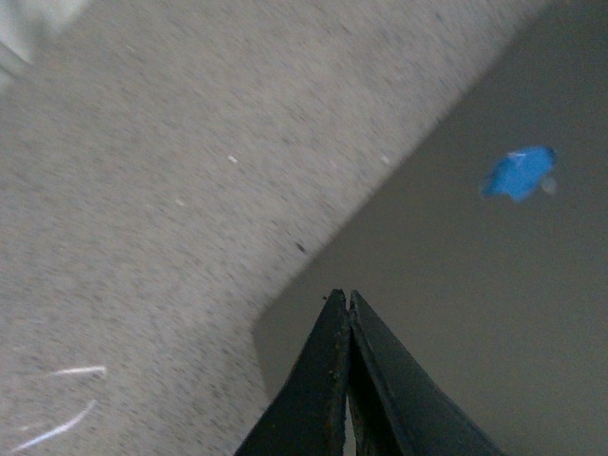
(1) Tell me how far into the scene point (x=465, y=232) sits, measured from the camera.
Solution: 23.0 cm
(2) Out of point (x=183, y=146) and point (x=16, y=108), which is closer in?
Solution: Point (x=183, y=146)
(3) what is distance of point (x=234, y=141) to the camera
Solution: 29.5 cm
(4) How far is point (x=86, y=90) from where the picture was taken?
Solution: 34.6 cm
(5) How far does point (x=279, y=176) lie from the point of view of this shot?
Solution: 27.8 cm
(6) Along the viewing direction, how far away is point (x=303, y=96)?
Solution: 29.1 cm
